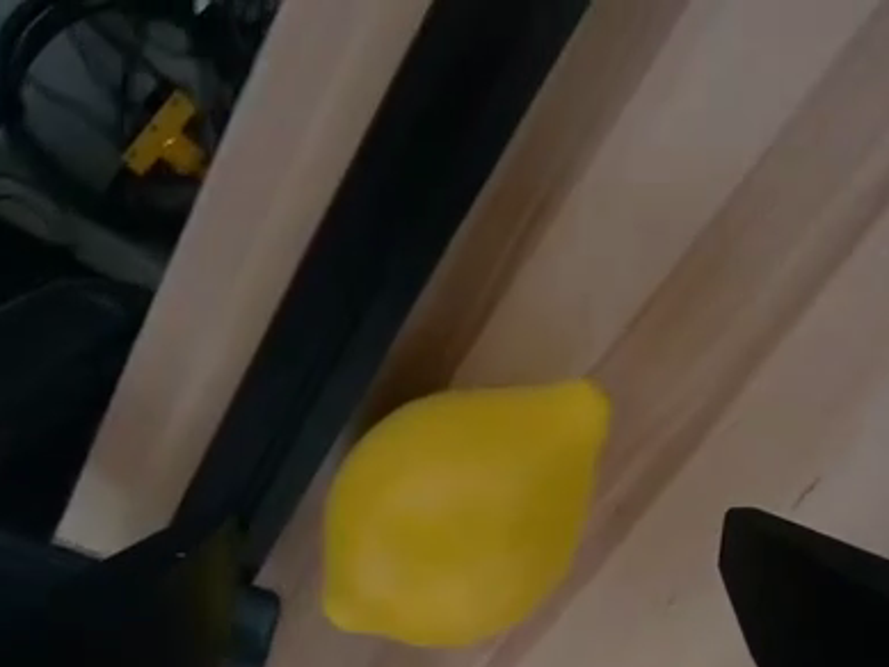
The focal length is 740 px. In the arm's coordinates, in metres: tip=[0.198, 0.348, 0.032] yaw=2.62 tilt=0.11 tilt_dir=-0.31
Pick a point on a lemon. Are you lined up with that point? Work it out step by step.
Lemon: at (460, 508)
Where the gripper would land: (488, 517)
Gap right in the image ≈ -0.004 m
Gap up in the image ≈ 0.001 m
Image right, in the arm's axes = (cos(yaw), sin(yaw)) = (cos(2.62), sin(2.62)) = (-0.867, 0.498)
Image up, in the arm's axes = (-sin(yaw), cos(yaw)) = (-0.498, -0.867)
Move = gap right * image right + gap up * image up = -0.004 * (-0.867, 0.498) + 0.001 * (-0.498, -0.867) = (0.003, -0.003) m
Target = tip + move = (0.198, 0.348) + (0.003, -0.003) = (0.201, 0.345) m
Length of the move = sqrt(0.003^2 + (-0.003)^2) = 0.004 m
Lined up (within 0.02 m)? 0.004 < 0.02, so yes
